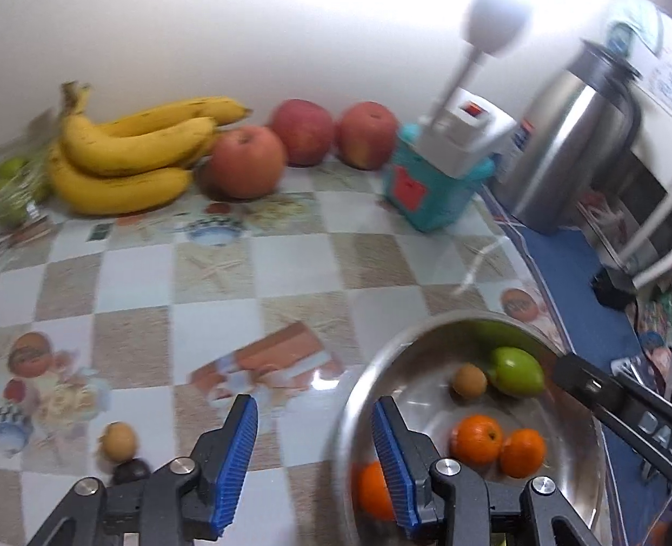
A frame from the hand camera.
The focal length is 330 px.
Operator: Find the depth of point (474,521).
Robot: 5.1 cm.
Operator: What's the range from the camera to point (343,327)?
Robot: 24.5 cm.
Operator: Guess how far point (205,383) is from the lens.
Robot: 19.9 cm.
Operator: Checking: how far is point (208,306) from my camera right now?
Robot: 23.3 cm.
Operator: Say the depth of point (562,447).
Robot: 21.0 cm.
Operator: depth of point (160,207)
Robot: 28.8 cm.
Operator: If I'm looking through this camera, how far away is point (238,212)?
Robot: 29.7 cm.
Operator: What's the as-the-crow-flies distance from point (238,212) to point (562,447)?
Robot: 36.5 cm.
